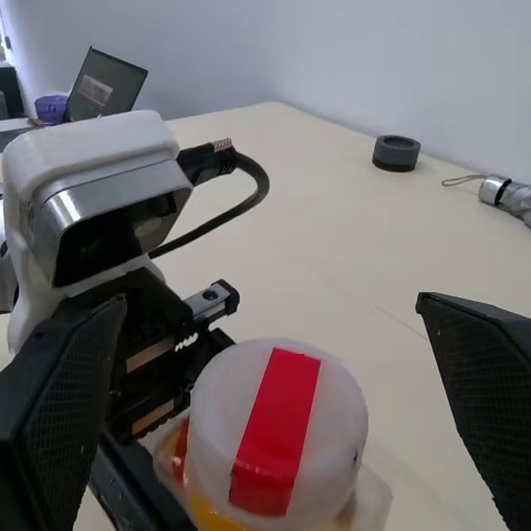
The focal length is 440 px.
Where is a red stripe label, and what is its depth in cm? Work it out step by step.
Position in the image: (269, 456)
Endpoints: (247, 425), (303, 441)
Apparent size = √((303 - 247)² + (441 - 425)²) = 58 px
Physical size ≈ 1.4 cm
Distance = focal length · physical size / apparent size = 440 · 1.4 / 58 = 10.6 cm
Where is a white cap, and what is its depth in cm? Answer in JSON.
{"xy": [279, 420], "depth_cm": 10.6}
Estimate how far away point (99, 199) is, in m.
0.115
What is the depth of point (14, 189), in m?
0.116
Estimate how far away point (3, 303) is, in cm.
21.8
